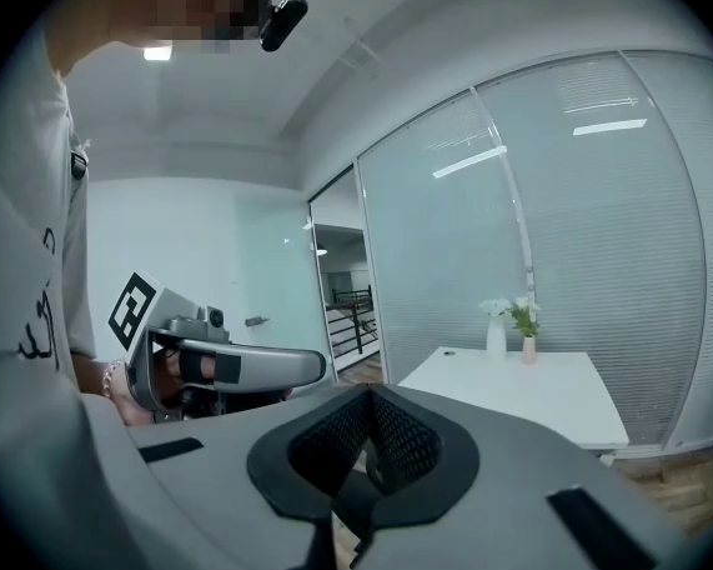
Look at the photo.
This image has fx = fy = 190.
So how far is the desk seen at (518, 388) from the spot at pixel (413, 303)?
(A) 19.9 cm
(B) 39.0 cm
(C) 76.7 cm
C

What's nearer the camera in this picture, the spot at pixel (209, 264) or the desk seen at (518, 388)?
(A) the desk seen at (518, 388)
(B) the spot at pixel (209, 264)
A

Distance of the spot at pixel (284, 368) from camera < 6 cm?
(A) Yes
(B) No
B

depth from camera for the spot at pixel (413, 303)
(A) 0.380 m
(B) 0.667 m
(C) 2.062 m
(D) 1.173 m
D

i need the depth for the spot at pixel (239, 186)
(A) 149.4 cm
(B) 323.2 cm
A

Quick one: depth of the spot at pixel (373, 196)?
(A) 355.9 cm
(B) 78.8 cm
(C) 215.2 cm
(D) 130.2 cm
D

